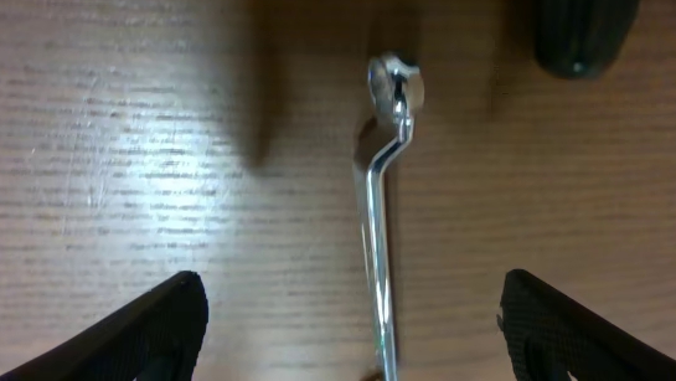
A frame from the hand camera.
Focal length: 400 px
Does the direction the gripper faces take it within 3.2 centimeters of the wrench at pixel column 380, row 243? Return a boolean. True
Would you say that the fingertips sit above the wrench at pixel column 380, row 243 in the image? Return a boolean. False
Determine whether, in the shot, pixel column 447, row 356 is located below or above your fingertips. Below
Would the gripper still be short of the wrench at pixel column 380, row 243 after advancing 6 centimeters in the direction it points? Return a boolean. False
